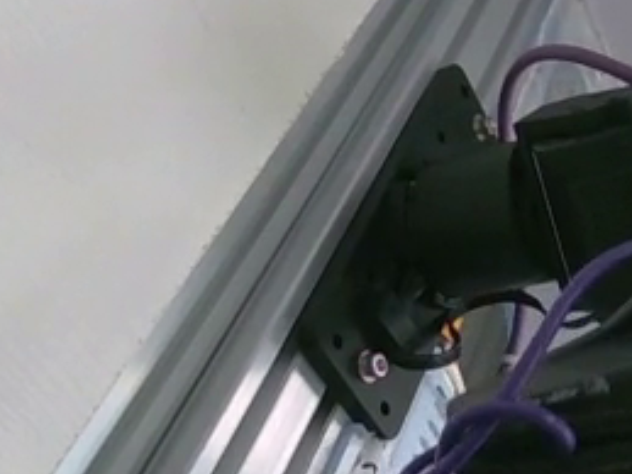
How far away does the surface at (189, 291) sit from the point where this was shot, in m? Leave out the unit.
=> 0.334
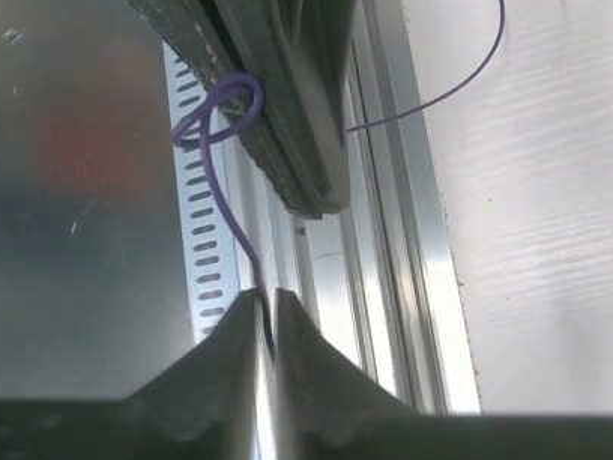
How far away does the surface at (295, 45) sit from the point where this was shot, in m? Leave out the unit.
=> 0.116
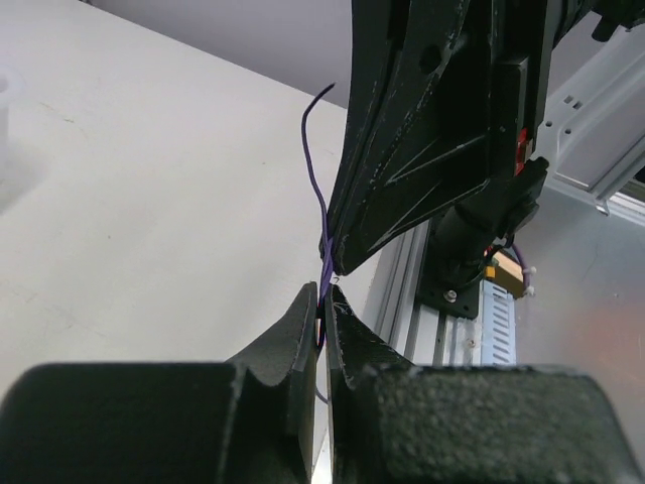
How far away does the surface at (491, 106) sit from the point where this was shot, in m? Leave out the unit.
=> 0.154
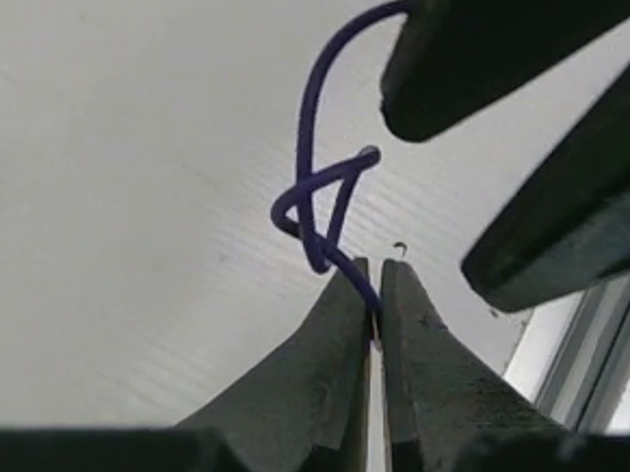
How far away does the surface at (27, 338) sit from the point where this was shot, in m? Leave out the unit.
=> 0.276
